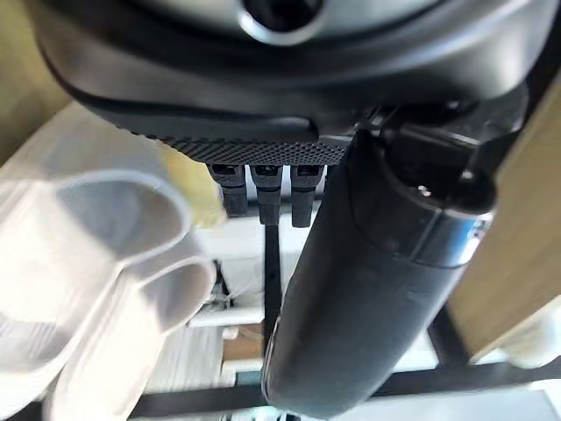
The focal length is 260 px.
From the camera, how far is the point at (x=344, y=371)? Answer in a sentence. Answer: From the lens, the point at (x=344, y=371) is about 2.7 inches away.
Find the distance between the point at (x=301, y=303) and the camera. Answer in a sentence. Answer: The estimated depth of the point at (x=301, y=303) from the camera is 2.6 inches.
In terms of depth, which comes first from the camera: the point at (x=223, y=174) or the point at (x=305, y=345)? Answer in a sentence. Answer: Of the two, the point at (x=223, y=174) and the point at (x=305, y=345), the one nearest the camera is the point at (x=305, y=345).
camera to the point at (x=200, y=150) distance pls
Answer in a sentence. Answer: The scene depth at the point at (x=200, y=150) is 3.3 inches.
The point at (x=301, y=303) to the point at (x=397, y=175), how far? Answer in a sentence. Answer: The 3D distance between the point at (x=301, y=303) and the point at (x=397, y=175) comes to 1.5 inches.
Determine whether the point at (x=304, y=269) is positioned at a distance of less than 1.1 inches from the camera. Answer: nope
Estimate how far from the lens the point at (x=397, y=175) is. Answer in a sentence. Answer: The point at (x=397, y=175) lies at roughly 1.9 inches from the camera.
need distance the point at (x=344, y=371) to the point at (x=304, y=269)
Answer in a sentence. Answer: The straight-line distance between the point at (x=344, y=371) and the point at (x=304, y=269) is 1.1 inches.
